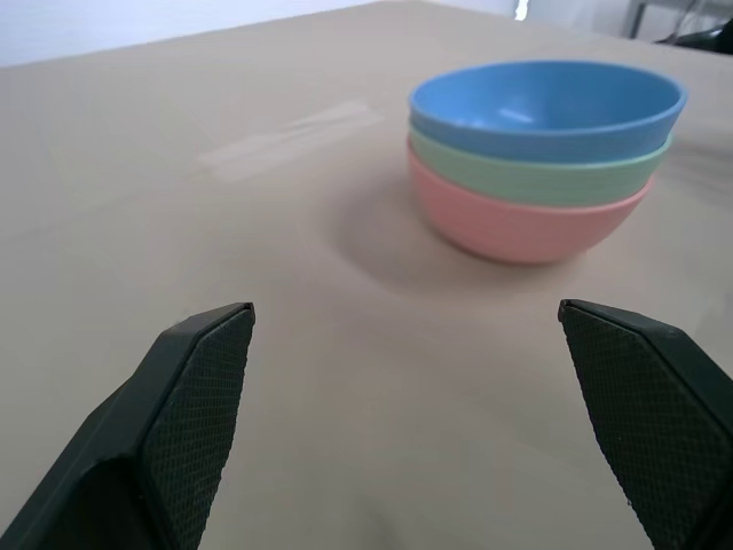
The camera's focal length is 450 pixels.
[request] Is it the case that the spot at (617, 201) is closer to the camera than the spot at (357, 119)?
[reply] yes
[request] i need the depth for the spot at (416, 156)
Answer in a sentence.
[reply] The spot at (416, 156) appears at a camera distance of 24.6 centimetres.
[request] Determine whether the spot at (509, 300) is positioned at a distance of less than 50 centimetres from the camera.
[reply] yes
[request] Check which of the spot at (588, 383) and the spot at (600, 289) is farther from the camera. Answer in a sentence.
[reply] Comparing the spot at (600, 289) and the spot at (588, 383), the more distant object is the spot at (600, 289).
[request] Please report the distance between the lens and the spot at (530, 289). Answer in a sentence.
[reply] The image puts the spot at (530, 289) at a depth of 24.3 centimetres.
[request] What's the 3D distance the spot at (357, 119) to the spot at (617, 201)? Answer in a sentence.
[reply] The straight-line distance between the spot at (357, 119) and the spot at (617, 201) is 28.2 centimetres.
